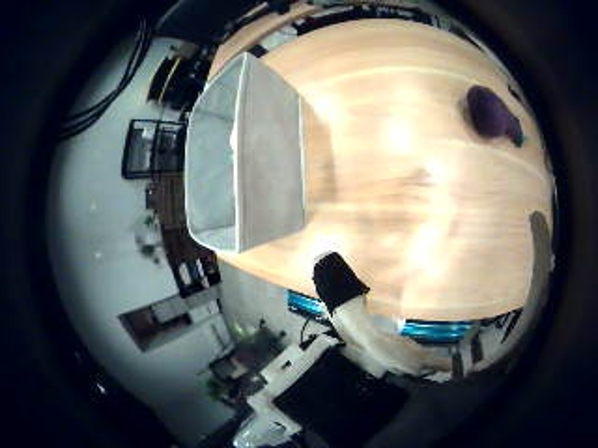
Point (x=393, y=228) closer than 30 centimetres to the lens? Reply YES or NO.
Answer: YES
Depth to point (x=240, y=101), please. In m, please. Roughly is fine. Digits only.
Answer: 0.14
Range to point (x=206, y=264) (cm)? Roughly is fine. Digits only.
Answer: 215
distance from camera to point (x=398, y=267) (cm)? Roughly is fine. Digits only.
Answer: 20
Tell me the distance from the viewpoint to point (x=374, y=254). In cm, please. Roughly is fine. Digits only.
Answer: 22
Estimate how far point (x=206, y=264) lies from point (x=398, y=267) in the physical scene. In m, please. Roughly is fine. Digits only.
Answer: 2.73
